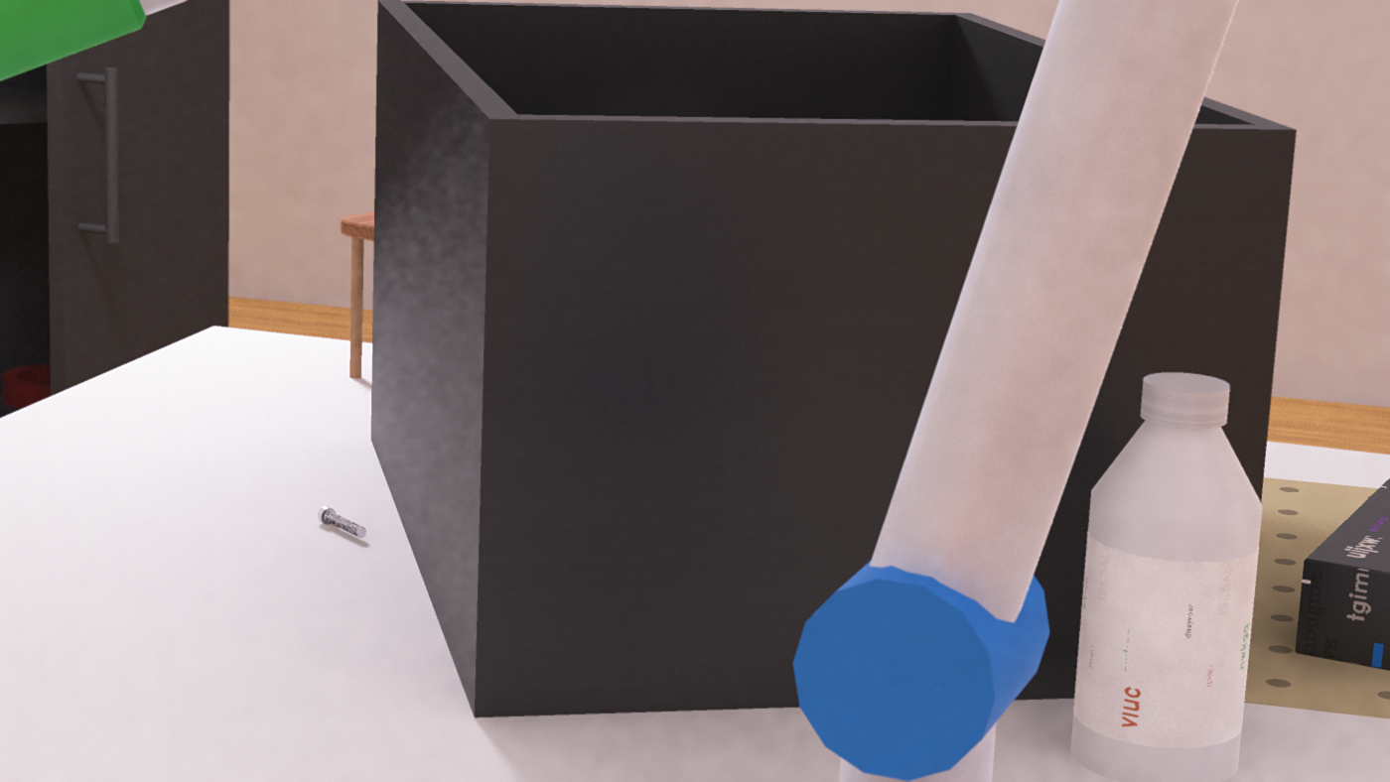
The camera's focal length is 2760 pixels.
(1) Measured from the camera, is the bolt @ (339, 521) farther than the spot at (205, 313)? Reply YES or NO.
Solution: NO
(2) Estimate the camera's range to the bottle @ (1168, 594).
Solution: 0.954 m
(3) Next, the distance between the spot at (459, 309) and the bottle @ (1168, 594).
Solution: 0.286 m
(4) Camera-wise, the spot at (1268, 135) or the spot at (961, 354), which is closer?
Solution: The spot at (961, 354)
